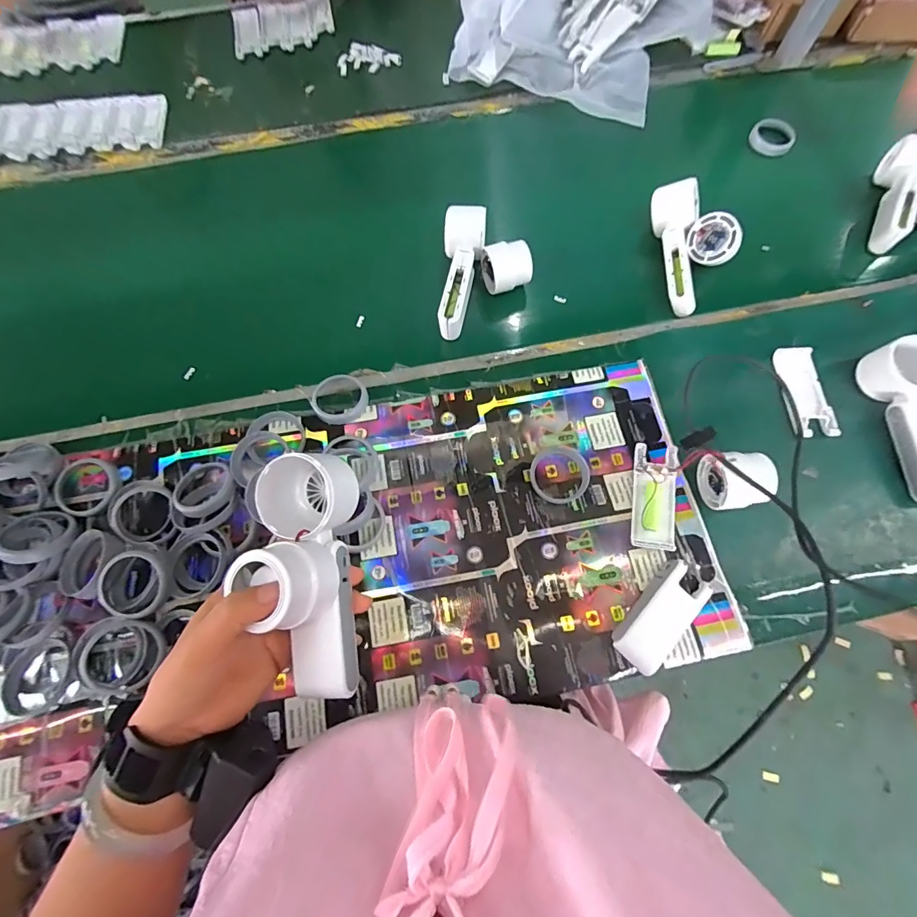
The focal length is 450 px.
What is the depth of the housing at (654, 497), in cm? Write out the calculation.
Endpoints: (668, 445), (663, 551)
Actual size: about 10.5 cm
Size in pixels = sqrt((668 - 663)^2 + (551 - 445)^2) = 106 px
Depth = focal length * actual size / size in pixels = 450 * 10.5 / 106 = 44.6 cm
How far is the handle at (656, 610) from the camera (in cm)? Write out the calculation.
Endpoints: (687, 565), (620, 655)
Actual size: about 10.2 cm
Size in pixels = sqrt((687 - 620)^2 + (655 - 565)^2) = 112 px
Depth = focal length * actual size / size in pixels = 450 * 10.2 / 112 = 41.0 cm
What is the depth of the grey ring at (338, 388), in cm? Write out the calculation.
Endpoints: (309, 400), (368, 400)
Actual size: about 6.5 cm
Size in pixels = 368 - 309 = 59 px
Depth = focal length * actual size / size in pixels = 450 * 6.5 / 59 = 49.6 cm
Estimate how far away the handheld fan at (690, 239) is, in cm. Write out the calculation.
Endpoints: (661, 185), (692, 314)
Actual size: about 15.8 cm
Size in pixels = sqrt((692 - 661)^2 + (314 - 185)^2) = 133 px
Depth = focal length * actual size / size in pixels = 450 * 15.8 / 133 = 53.5 cm
